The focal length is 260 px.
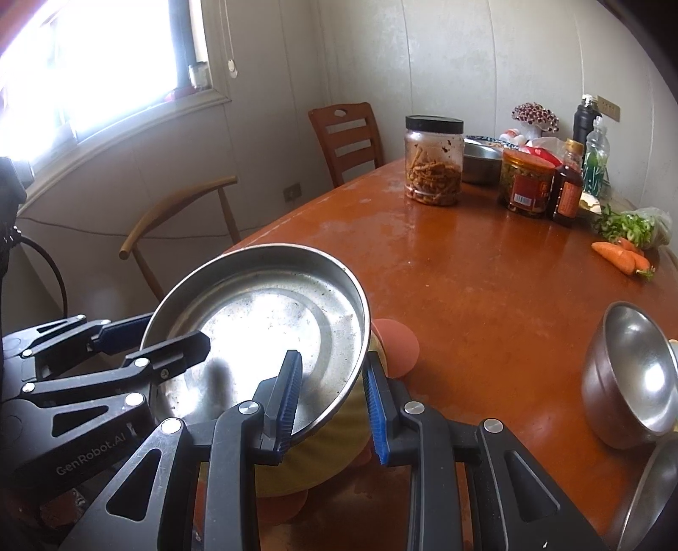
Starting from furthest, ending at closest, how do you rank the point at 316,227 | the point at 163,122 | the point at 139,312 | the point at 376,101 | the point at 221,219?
the point at 376,101 → the point at 221,219 → the point at 139,312 → the point at 163,122 → the point at 316,227

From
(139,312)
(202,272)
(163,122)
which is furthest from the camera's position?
(139,312)

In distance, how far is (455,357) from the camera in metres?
0.179

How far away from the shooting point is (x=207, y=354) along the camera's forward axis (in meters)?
0.135

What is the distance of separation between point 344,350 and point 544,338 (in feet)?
0.606

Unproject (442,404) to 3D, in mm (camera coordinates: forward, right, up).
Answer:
(153, 72, -76)

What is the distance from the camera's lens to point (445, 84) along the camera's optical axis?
2.600 ft

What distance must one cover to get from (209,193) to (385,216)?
2.528 feet

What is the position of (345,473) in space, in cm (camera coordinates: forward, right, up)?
(12.8, 0.7, -10.8)

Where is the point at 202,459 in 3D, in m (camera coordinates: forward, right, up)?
(0.064, -0.043, -0.055)

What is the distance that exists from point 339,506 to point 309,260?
15.3 centimetres

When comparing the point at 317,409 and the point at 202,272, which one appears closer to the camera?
the point at 317,409

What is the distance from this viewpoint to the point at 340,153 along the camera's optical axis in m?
1.085

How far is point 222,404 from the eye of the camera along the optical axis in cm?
12.4

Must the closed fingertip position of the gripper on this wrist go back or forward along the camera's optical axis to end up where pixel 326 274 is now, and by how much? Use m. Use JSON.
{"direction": "forward", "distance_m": 0.033}

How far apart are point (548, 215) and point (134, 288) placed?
1.179m

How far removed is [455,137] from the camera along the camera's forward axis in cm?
30.0

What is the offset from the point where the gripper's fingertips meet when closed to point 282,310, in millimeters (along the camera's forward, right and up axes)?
(32, -34, 24)

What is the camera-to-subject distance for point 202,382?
13.3 centimetres

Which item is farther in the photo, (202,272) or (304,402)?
(202,272)

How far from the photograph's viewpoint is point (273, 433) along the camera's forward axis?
0.232ft

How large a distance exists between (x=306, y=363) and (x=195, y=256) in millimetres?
950

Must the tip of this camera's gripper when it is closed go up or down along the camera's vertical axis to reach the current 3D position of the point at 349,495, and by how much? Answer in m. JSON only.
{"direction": "down", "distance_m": 0.081}

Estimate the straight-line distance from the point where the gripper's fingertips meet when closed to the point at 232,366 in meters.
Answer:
0.061

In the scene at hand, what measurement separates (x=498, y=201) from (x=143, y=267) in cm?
89.2

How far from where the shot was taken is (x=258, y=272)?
7.04 inches

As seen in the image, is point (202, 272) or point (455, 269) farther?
point (455, 269)
